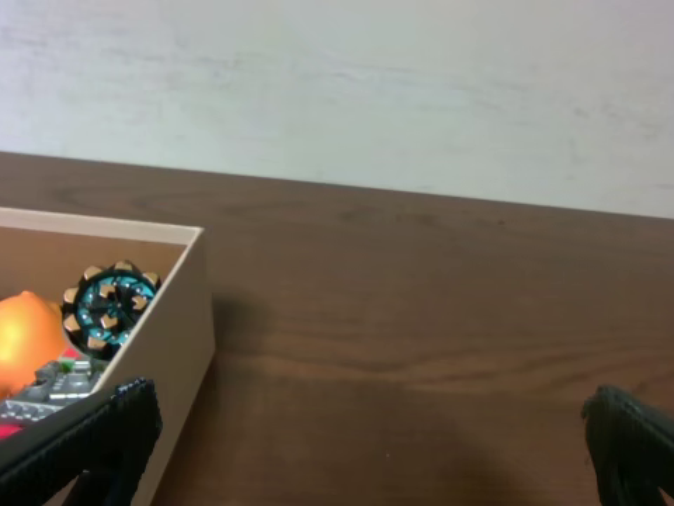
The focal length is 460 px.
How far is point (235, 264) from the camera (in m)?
0.425
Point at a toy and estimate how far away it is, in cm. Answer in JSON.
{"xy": [110, 297], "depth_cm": 22.4}
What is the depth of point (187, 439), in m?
0.267
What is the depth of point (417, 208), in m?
0.566
